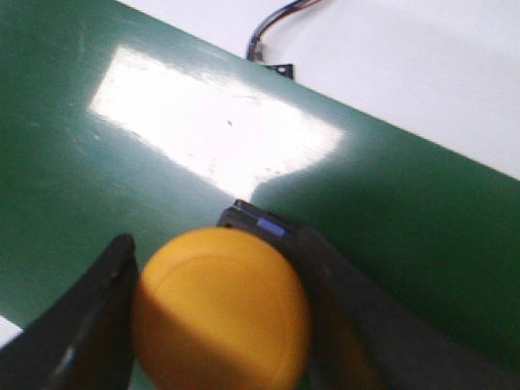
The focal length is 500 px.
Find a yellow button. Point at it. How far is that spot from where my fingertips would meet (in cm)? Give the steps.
Where the fingertips would meet: pixel (219, 271), depth ≈ 11.7 cm
Yellow button: pixel (220, 314), depth ≈ 9.1 cm
Forward = object depth - fingertip depth = 9.1 - 11.7 = -2.6 cm
Right of the fingertips ≈ 0.0 cm
Down from the fingertips ≈ 0.1 cm
Distance = √(forward² + right² + down²) = √((-2.6)² + 0.0² + 0.1²) = 2.6 cm
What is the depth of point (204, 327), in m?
0.090
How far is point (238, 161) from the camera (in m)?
0.204
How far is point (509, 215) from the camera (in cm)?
18.3
